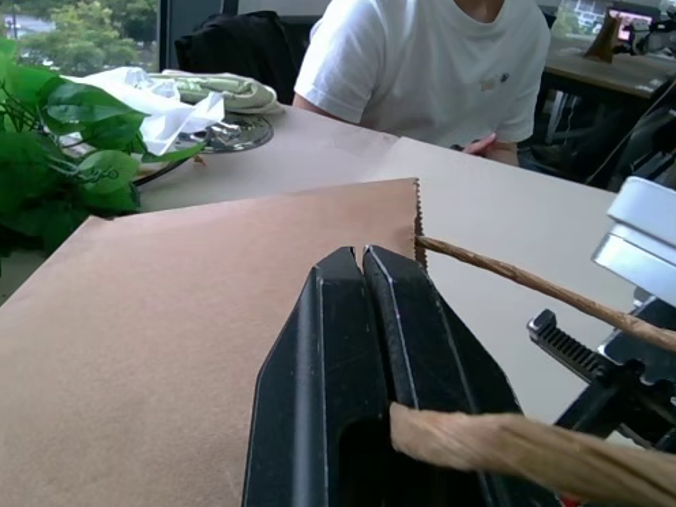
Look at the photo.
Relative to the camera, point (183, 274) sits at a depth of 6.2 inches.
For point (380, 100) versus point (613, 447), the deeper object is point (380, 100).
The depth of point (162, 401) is 4.7 inches.
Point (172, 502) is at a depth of 3.9 inches.
